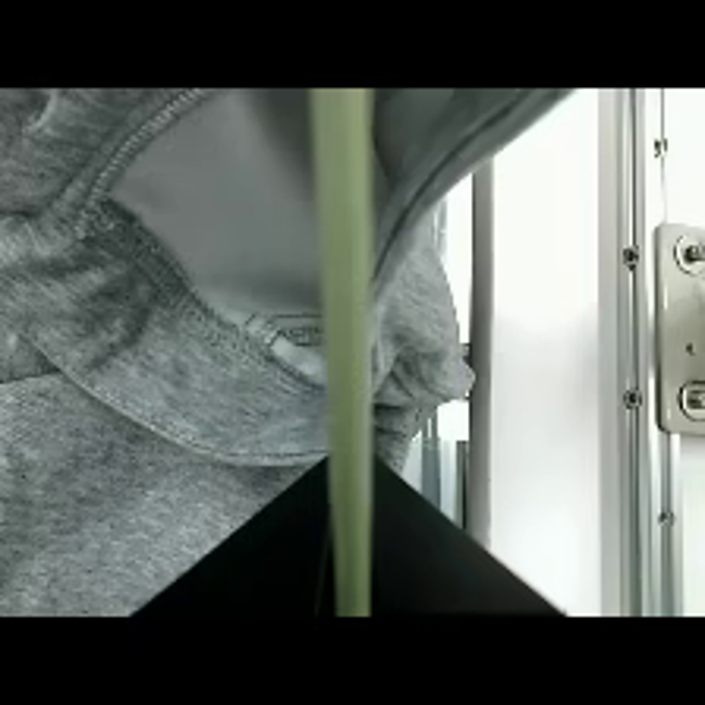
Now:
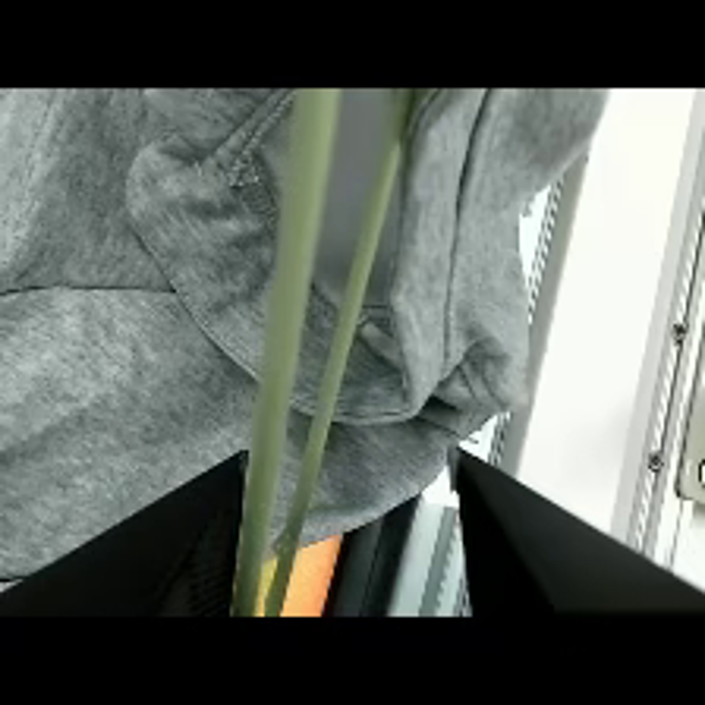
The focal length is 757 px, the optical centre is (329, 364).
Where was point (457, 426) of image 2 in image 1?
[403, 425]
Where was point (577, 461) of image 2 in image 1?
[549, 419]
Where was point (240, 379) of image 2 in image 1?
[150, 442]
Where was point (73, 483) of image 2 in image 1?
out of view
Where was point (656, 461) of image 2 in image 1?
[633, 398]
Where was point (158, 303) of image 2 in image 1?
[29, 394]
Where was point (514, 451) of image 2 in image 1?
[479, 427]
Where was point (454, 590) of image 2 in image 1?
hidden
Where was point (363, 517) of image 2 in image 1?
hidden
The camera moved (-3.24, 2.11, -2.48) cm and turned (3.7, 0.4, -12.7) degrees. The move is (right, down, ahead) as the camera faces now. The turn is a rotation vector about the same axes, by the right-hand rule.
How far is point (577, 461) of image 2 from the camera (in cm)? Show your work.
Same point in image 1: (549, 419)
Lens distortion: small
Corrected for the turn = (549, 419) rotated by (-3.7, -0.4, 12.7) degrees = (522, 515)
Disparity in x = 522 - 577 = -55 px
Pixels from centre = 522 - 329 = 193 px
Depth = (focal length * move right - pixels from centre * move ahead) / disparity = (757 * (-3.24) - 193 * (-2.48)) / (-55) = (-2452.68 - (-478.64)) / (-55) = -1974.04 / (-55) = 35.9 cm
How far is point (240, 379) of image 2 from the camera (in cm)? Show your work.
Same point in image 1: (150, 442)
Lens distortion: small
Corrected for the turn = (150, 442) rotated by (-3.7, -0.4, 12.7) degrees = (125, 449)
Disparity in x = 125 - 240 = -115 px
Pixels from centre = 125 - 329 = -204 px
Depth = (focal length * move right - pixels from centre * move ahead) / disparity = (757 * (-3.24) - (-204) * (-2.48)) / (-115) = (-2452.68 - 505.92) / (-115) = -2958.6 / (-115) = 25.7 cm
